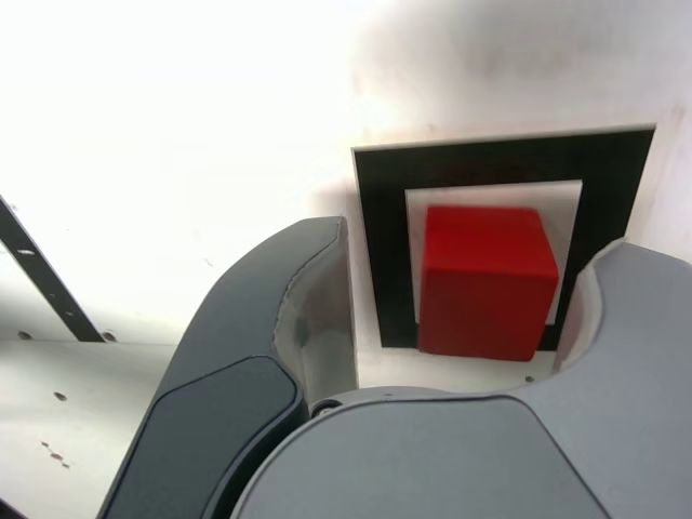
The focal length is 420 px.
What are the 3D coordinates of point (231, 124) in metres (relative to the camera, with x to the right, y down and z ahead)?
(-0.041, -0.050, 0.155)

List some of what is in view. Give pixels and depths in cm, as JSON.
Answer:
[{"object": "narrow black strip", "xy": [38, 276], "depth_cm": 22.7}, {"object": "red cube", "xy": [486, 279], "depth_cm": 13.0}]

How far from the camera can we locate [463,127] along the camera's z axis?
141 mm

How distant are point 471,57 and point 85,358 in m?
0.28

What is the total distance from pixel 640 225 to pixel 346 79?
117mm

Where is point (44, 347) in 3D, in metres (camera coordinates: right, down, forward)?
(-0.193, 0.057, 0.271)

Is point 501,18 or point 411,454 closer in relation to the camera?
point 411,454

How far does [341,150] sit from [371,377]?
13.1 centimetres

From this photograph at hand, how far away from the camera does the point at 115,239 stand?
201mm

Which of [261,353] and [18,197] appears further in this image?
[18,197]

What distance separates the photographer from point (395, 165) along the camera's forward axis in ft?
0.51

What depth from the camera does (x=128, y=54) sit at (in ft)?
0.48

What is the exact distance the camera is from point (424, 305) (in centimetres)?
14.2

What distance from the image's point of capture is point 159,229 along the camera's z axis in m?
0.19

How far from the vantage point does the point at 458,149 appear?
5.77 inches

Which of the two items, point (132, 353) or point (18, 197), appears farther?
point (132, 353)

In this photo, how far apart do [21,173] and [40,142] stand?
23 millimetres

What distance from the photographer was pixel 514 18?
12.0 centimetres
